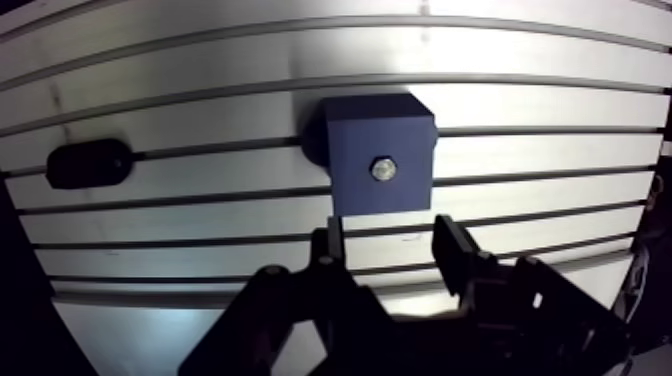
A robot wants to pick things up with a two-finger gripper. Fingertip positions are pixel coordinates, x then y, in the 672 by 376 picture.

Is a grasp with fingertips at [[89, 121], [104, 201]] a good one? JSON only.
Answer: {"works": true}

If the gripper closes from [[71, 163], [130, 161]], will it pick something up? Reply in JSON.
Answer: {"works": false, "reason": "finger_hits_object"}

